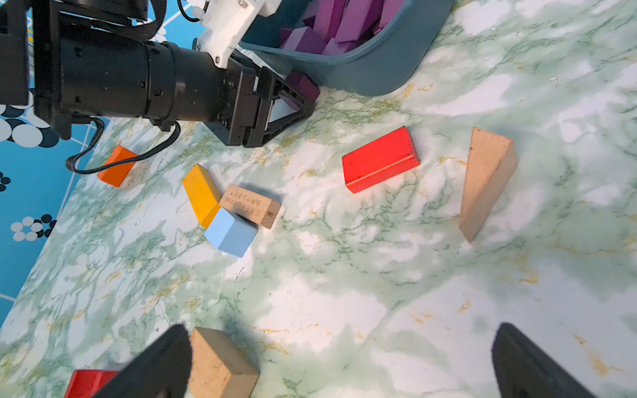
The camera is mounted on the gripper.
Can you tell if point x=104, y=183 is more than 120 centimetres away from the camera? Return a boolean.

False

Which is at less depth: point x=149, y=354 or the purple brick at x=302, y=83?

point x=149, y=354

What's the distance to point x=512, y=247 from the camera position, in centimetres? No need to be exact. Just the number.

18

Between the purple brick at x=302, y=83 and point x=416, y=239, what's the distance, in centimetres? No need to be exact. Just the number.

19

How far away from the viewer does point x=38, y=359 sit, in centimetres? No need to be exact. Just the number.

43

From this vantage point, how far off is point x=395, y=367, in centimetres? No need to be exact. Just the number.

20

